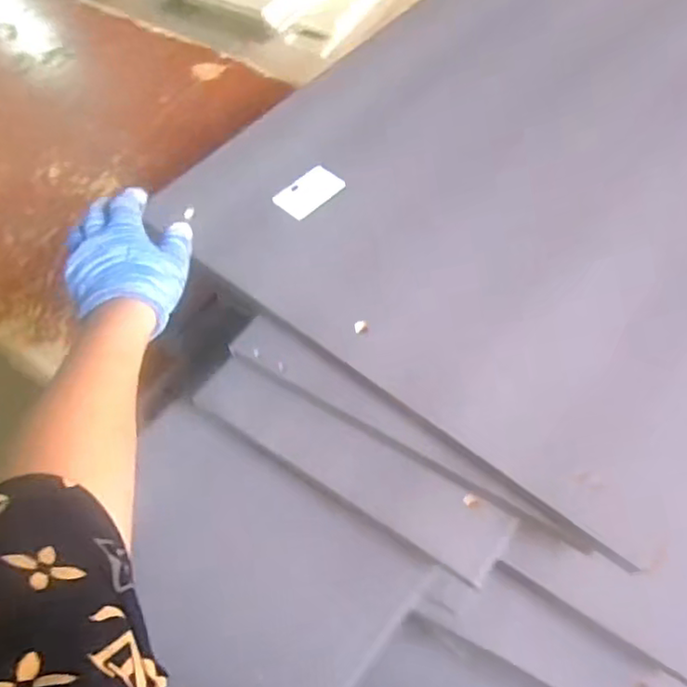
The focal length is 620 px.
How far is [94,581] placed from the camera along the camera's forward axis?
0.300 meters

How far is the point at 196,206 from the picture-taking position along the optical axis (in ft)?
2.119

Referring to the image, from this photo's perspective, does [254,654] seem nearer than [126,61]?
Yes

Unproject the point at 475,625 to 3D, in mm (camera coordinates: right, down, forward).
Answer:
(116, 247, 520)

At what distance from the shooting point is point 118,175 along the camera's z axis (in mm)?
1142

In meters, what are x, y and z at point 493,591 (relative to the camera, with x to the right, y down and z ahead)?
(0.133, 0.220, 0.527)

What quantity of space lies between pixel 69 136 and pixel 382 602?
1122mm

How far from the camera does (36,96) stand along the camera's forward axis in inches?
53.39

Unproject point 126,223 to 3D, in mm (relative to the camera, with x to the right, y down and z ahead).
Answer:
(-174, -96, 538)

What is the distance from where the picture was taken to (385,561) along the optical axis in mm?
469

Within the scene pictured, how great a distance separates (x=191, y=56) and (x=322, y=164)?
0.815m

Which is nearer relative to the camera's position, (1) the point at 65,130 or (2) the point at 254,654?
(2) the point at 254,654

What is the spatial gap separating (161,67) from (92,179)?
323mm

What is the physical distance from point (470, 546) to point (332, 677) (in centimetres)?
14.3

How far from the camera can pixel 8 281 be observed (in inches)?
42.18

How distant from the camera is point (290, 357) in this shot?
21.11 inches

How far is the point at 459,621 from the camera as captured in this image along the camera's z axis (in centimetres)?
52.3

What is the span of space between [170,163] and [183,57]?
0.983 feet

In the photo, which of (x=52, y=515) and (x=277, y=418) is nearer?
(x=52, y=515)

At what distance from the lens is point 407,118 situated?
666 millimetres

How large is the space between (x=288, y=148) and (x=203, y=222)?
0.122 meters

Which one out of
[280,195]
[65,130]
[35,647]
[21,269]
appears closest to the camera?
[35,647]

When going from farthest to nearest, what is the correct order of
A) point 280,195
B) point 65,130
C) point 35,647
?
point 65,130, point 280,195, point 35,647
